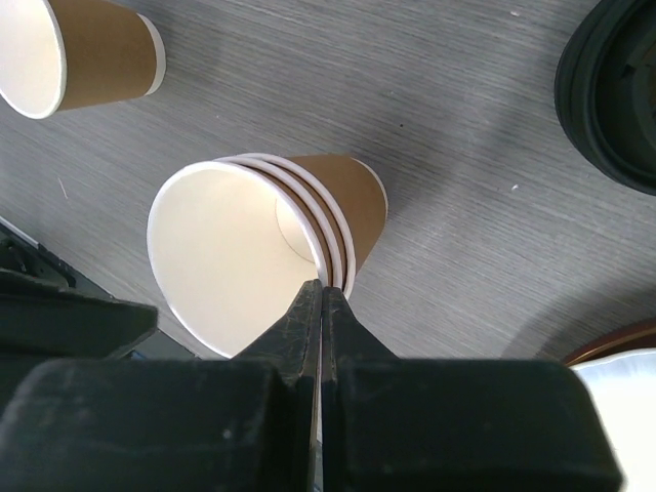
farther from lens, the surface at (524,412) or the surface at (608,223)	The surface at (608,223)
farther from lens, the surface at (111,356) or the surface at (170,170)	The surface at (170,170)
lens-to-surface at (50,37) distance	23.3 cm
the surface at (345,171) range from camera	20.4 cm
the surface at (268,275) z distance from camera	21.5 cm
